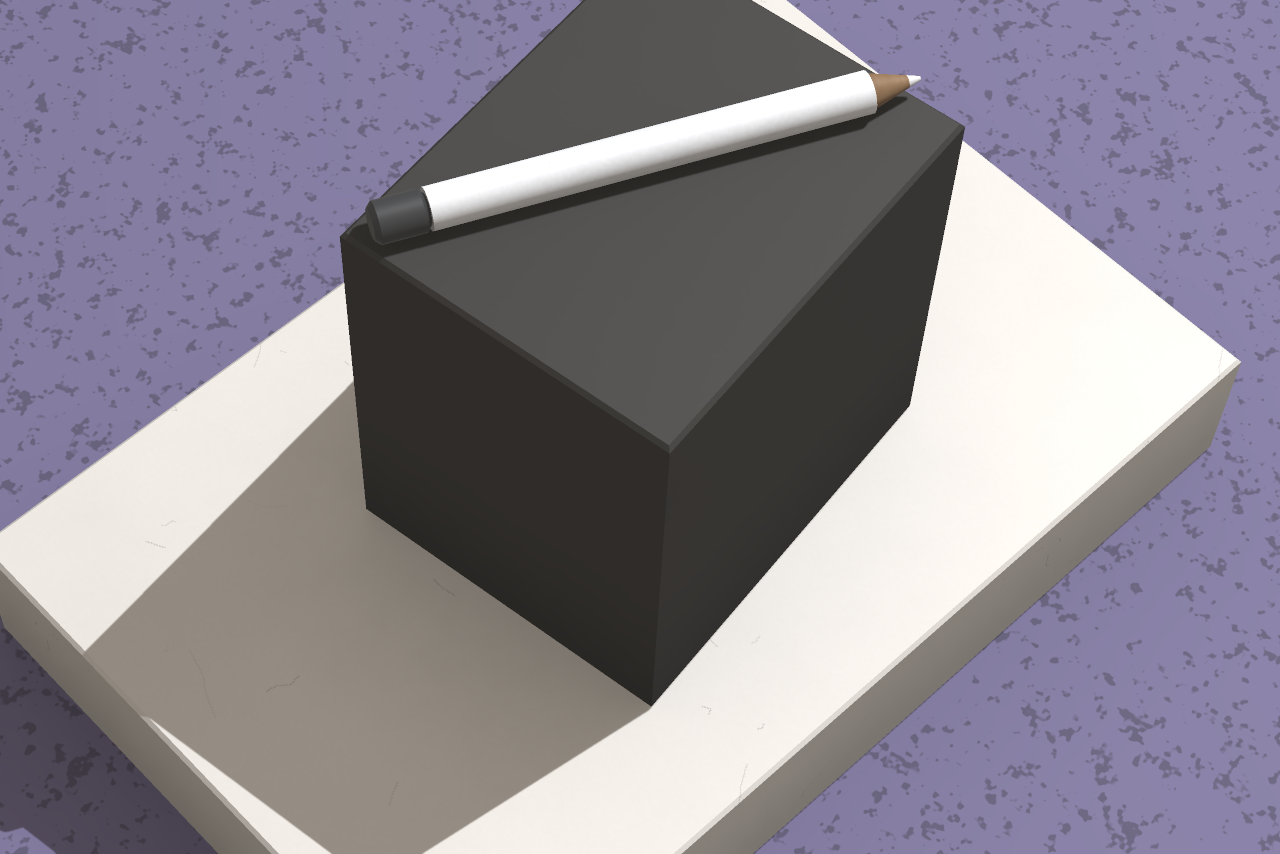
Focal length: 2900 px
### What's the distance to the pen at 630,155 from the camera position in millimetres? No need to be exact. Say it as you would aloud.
Four hundred ninety millimetres

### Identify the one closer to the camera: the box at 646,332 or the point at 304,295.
The box at 646,332

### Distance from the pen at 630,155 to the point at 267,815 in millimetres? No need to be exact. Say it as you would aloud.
One hundred forty millimetres

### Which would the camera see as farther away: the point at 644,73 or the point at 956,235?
The point at 956,235

